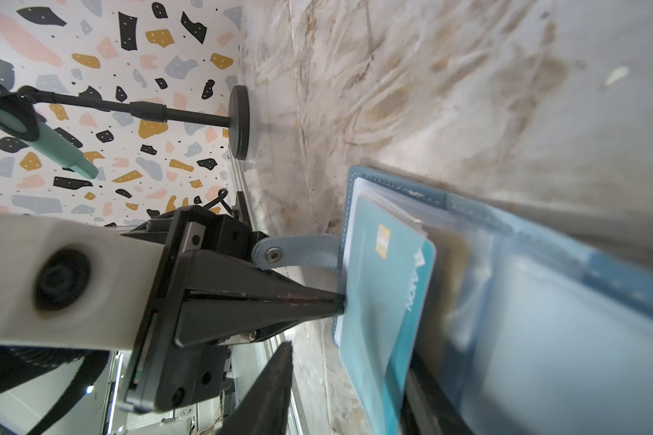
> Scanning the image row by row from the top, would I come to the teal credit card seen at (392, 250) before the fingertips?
Yes.
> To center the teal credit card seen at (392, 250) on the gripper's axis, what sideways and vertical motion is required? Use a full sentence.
In the wrist camera view, aligning the jaws with the teal credit card takes a move of 1.8 centimetres right and 3.7 centimetres up.
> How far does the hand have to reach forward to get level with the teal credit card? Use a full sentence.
The axial distance from the jaws to the teal credit card is 1.1 centimetres.
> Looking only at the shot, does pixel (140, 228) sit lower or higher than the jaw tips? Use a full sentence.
In the shot, pixel (140, 228) appears higher than the jaw tips.
